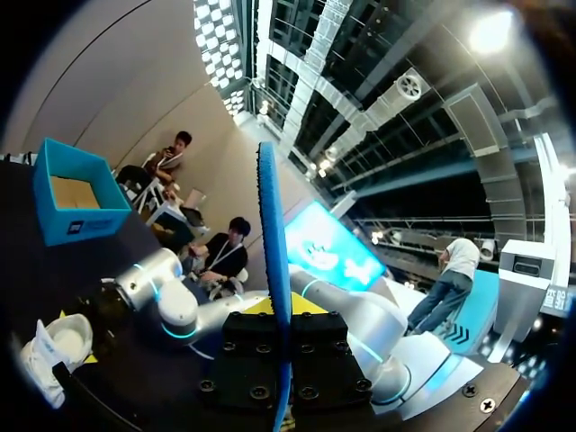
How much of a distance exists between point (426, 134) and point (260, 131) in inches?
248.28

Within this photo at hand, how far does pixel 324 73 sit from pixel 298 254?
4.132 metres

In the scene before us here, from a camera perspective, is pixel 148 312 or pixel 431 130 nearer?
pixel 148 312

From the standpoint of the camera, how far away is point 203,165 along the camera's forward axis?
2.247 m

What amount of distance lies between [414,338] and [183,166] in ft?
8.975

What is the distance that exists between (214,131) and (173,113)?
2.176ft

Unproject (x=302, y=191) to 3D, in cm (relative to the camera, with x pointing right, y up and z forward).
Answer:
(20.4, 36.3, 234.8)

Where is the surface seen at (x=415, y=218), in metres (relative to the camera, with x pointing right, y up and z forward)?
(4.358, 0.075, 5.383)

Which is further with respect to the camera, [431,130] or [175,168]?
[431,130]

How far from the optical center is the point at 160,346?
381 mm

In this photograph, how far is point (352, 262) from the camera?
67.89 inches

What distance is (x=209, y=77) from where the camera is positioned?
1.667 metres

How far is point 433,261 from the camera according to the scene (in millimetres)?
5606

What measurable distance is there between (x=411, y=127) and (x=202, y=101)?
4378 mm

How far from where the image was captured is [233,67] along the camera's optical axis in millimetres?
4404

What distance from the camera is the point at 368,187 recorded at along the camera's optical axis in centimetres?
598.1

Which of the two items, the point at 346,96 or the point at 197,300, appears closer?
the point at 197,300

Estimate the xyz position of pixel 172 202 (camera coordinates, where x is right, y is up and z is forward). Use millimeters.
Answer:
(-1011, 163, 1470)

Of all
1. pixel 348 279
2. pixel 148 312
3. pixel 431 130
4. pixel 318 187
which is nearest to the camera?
pixel 148 312

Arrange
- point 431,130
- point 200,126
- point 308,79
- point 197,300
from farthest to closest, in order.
point 308,79
point 431,130
point 200,126
point 197,300

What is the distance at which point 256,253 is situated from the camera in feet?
7.092

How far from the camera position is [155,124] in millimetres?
1667

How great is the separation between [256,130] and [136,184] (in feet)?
21.808
